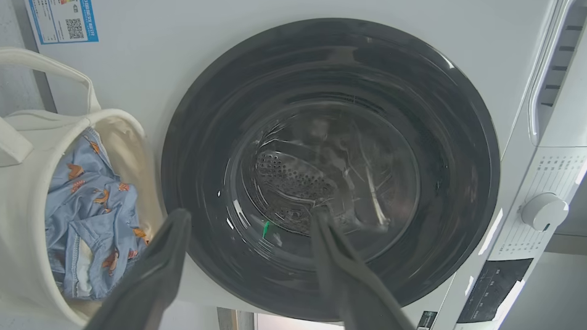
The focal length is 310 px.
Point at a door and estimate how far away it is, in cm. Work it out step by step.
Position in the image: (211, 126)
Edges: (166, 204), (494, 131)
Span in the image = √((494 - 166)² + (204 - 131)²) = 336 px
Actual span ≈ 46.7 cm
Distance from the camera = focal length × actual span / span in the image = 310 × 46.7 / 336 = 43.1 cm
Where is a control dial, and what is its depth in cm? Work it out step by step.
Position in the image: (543, 210)
Edges: (532, 228), (555, 196)
Span in the image = √((555 - 532)² + (228 - 196)²) = 39 px
Actual span ≈ 5.4 cm
Distance from the camera = focal length × actual span / span in the image = 310 × 5.4 / 39 = 42.9 cm
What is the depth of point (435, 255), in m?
0.453
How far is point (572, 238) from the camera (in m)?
1.321
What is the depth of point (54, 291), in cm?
32.0
